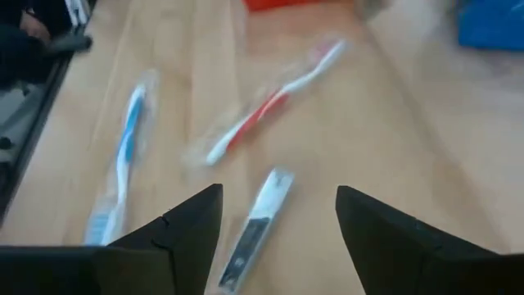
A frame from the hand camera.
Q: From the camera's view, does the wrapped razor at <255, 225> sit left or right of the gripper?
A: left
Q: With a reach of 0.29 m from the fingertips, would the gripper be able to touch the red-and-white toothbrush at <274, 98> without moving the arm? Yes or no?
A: yes
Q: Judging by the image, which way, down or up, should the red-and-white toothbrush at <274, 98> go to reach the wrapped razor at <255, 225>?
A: down
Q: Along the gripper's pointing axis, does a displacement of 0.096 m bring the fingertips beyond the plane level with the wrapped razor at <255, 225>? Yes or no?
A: yes
